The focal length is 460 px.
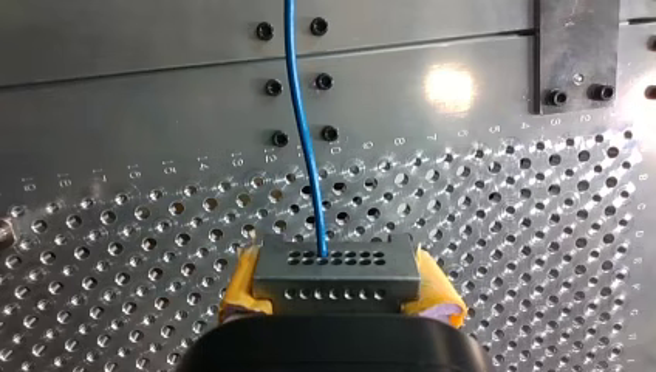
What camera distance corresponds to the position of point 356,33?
269mm

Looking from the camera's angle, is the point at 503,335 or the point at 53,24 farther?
the point at 503,335

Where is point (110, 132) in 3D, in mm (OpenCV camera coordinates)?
(-126, -38, 268)

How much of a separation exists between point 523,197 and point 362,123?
11.9cm

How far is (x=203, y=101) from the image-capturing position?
27.0 cm

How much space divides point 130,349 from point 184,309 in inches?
1.75

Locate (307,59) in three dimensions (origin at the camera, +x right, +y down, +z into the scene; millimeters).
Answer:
(-13, -81, 270)

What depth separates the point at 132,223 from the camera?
0.926ft

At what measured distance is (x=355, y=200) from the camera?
30.0 cm

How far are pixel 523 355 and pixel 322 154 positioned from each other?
0.686 ft

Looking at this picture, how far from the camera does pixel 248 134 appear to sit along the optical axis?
277mm

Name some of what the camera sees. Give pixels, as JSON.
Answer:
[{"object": "blue cable", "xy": [302, 132]}, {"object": "grey connector", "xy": [336, 281]}]

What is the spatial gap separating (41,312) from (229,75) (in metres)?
0.187

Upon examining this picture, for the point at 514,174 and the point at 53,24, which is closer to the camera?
the point at 53,24

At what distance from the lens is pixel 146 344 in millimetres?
302

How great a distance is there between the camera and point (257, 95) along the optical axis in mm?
272

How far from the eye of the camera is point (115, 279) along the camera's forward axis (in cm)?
29.0

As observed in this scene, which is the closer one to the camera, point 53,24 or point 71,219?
point 53,24
